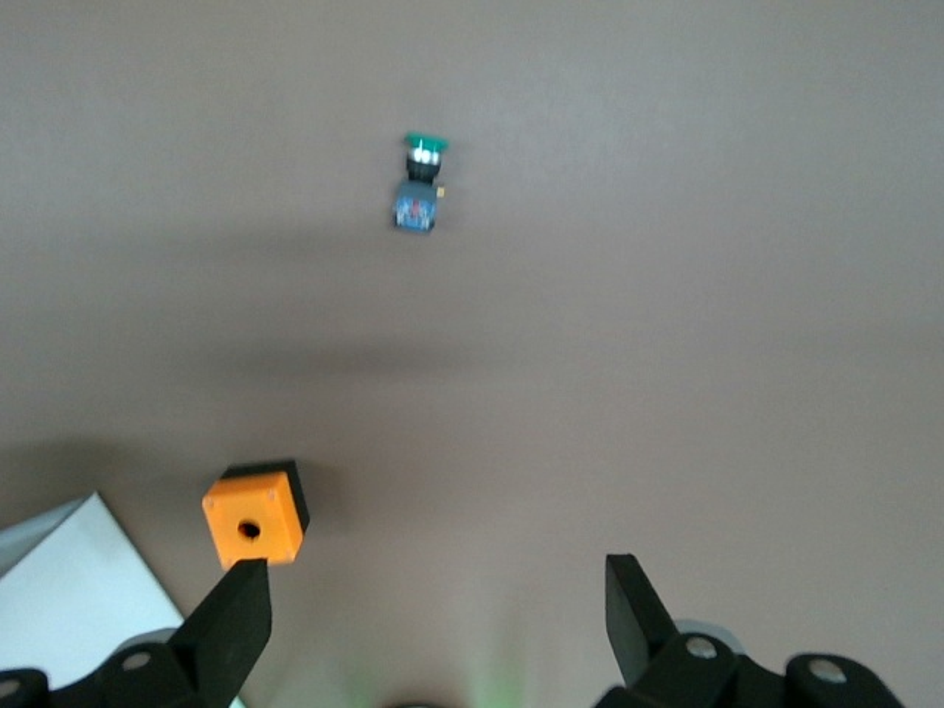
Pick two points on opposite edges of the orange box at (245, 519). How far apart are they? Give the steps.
Physical size ≈ 8.1 cm
Opposite edges: (208, 523), (298, 515)
Size in pixels = √((298 - 208)² + (523 - 515)²) = 90 px
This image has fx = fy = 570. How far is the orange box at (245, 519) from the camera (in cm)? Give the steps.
Depth = focal length × physical size / size in pixels = 570 × 8.1 / 90 = 51.3 cm
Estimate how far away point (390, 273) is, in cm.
52.9
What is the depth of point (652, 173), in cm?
50.6
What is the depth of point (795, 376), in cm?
57.0
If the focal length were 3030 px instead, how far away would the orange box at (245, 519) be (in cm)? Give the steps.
Depth = focal length × physical size / size in pixels = 3030 × 8.1 / 90 = 272.7 cm
